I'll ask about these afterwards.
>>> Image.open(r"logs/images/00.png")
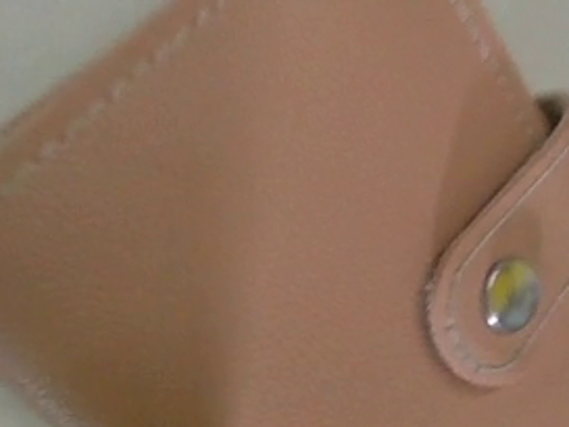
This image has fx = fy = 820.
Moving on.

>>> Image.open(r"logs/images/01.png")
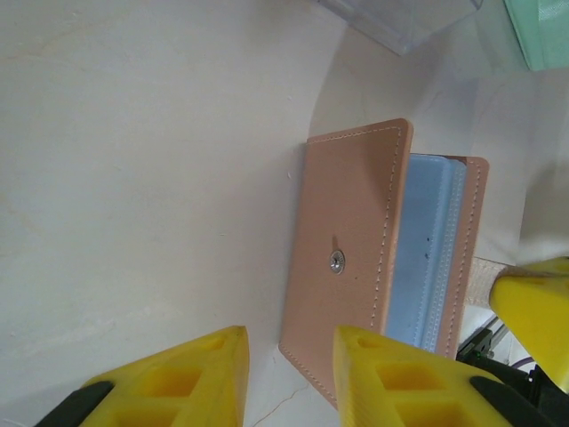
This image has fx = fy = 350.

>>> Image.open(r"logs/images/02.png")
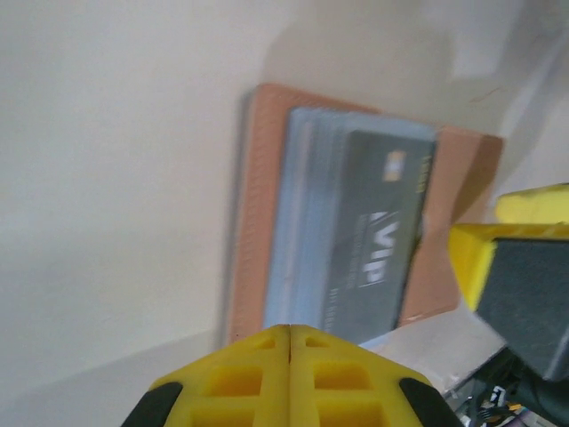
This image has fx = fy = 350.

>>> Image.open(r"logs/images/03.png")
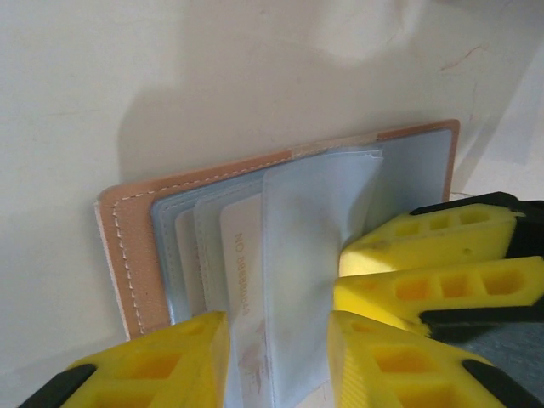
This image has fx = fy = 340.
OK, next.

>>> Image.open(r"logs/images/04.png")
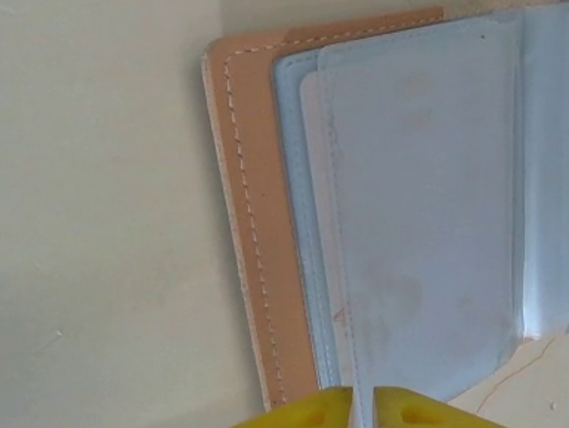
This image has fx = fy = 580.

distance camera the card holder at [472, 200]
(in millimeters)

Approximately 137 millimetres.

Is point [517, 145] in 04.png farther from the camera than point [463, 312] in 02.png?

No.

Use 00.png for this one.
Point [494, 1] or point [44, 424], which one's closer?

Point [44, 424].

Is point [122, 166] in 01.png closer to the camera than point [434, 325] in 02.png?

Yes.

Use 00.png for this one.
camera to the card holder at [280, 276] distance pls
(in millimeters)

Approximately 93 millimetres.

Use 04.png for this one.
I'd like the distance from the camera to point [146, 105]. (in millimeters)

Approximately 103 millimetres.

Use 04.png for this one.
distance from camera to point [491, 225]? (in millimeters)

Approximately 143 millimetres.

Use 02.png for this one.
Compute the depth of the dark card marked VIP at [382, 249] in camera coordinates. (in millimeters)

Approximately 140 millimetres.

